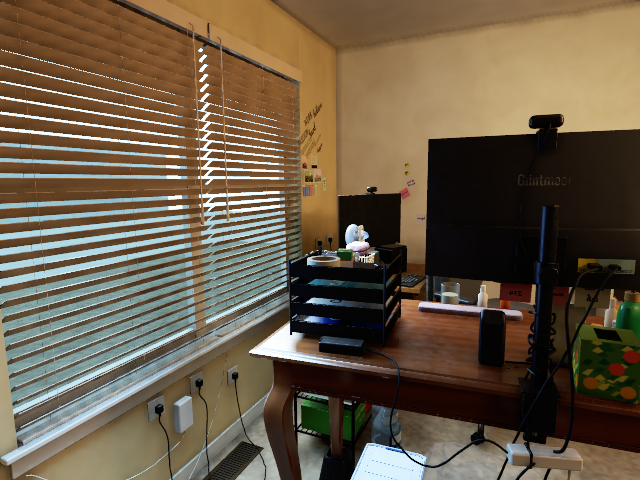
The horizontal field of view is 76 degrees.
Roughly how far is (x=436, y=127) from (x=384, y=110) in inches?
16.75

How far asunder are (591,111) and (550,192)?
211.3 centimetres

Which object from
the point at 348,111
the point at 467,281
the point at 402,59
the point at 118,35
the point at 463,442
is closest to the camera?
the point at 118,35

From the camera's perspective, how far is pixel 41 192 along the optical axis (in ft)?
4.106

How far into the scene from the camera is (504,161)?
1.023m

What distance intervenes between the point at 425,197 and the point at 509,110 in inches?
32.05

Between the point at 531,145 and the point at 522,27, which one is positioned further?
the point at 522,27

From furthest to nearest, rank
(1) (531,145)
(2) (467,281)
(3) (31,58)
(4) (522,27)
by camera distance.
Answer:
(4) (522,27) → (2) (467,281) → (3) (31,58) → (1) (531,145)

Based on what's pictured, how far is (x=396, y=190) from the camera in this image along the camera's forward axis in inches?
125.66

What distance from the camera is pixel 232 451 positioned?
6.945 ft

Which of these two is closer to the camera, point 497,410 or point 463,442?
point 497,410

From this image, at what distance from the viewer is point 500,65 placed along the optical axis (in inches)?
109.38

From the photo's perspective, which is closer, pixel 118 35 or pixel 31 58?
pixel 31 58

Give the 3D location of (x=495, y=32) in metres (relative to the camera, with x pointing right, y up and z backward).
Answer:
(1.194, 1.412, -2.765)

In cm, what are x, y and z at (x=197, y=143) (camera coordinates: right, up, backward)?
(-56.9, 44.8, -188.8)

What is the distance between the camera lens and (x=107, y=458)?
59.87 inches

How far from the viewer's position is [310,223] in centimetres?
298.7

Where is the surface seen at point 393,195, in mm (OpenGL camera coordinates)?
(482, 292, -2665)

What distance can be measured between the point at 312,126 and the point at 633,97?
203.1 centimetres

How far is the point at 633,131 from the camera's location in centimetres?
93.2

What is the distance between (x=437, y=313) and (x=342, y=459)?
84.7cm

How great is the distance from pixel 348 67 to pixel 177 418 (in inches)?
107.26

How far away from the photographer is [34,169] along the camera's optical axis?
125.3 cm
